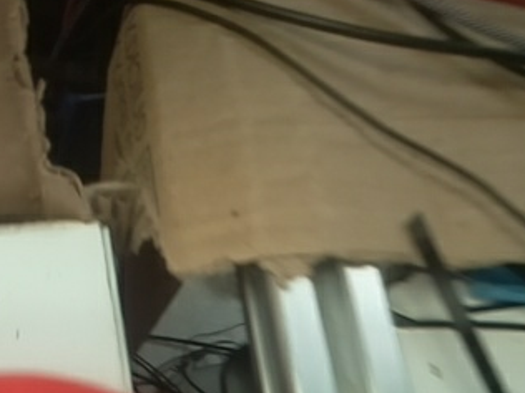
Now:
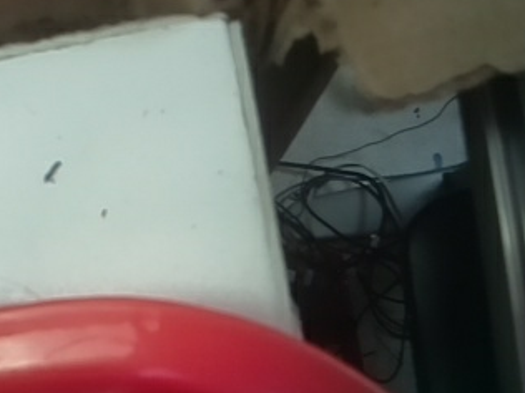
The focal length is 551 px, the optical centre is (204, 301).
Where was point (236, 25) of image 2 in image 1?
[106, 229]
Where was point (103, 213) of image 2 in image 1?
[17, 334]
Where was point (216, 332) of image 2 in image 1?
[82, 392]
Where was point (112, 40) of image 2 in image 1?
[31, 231]
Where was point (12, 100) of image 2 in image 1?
out of view
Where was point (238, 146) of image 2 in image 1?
[104, 297]
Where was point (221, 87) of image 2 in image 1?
[96, 262]
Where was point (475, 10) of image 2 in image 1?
[222, 232]
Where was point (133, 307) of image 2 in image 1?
[35, 378]
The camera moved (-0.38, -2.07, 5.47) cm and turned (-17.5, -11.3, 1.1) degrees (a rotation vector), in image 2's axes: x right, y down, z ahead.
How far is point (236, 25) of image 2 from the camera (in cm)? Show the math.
In image 1: (106, 229)
Lens distortion: too large to triangulate
Depth ≈ 8.9 cm
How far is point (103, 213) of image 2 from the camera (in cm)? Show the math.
In image 1: (17, 334)
Lens distortion: small
Without the rotation = (17, 334) rotated by (17.5, 11.3, -1.1) degrees = (128, 167)
Disparity in y = 167 - 213 = -46 px
Pixels from centre = 167 - 301 = -134 px
Depth = (focal length · move down - pixels from centre · move ahead) / disparity = (551 · (-2.07) - (-134) · 5.47) / (-46) = (-1140.57 - (-732.98)) / (-46) = -407.59 / (-46) = 8.9 cm
